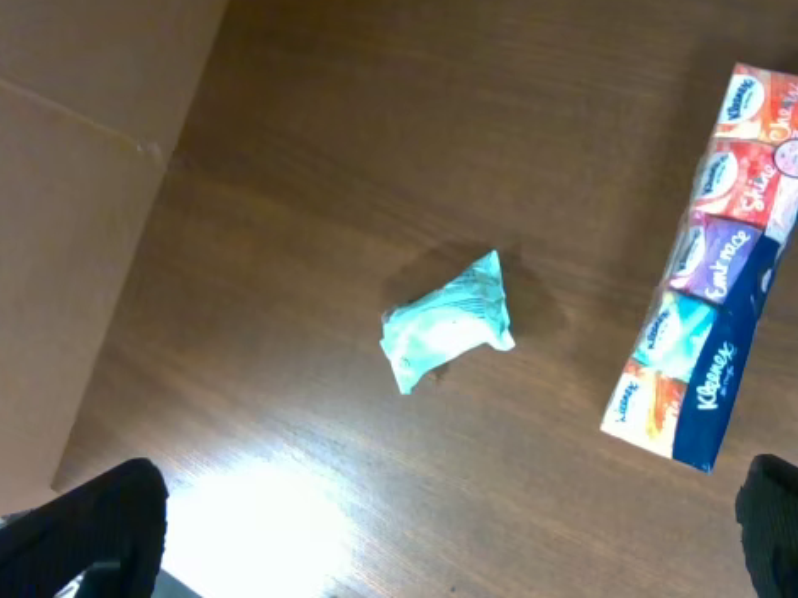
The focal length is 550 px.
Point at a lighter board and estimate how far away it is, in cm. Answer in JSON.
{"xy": [33, 243], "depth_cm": 50.8}
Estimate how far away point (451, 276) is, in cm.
47.7
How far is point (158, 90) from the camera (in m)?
0.565
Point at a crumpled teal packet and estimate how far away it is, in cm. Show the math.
Location: (448, 321)
Edges: (384, 351), (505, 298)
Span in the image = √((505 − 384)² + (351 − 298)²) = 132 px
True span ≈ 10.9 cm
Distance from the camera = focal length × true span ÷ span in the image = 550 × 10.9 ÷ 132 = 45.4 cm
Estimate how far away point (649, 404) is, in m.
0.358
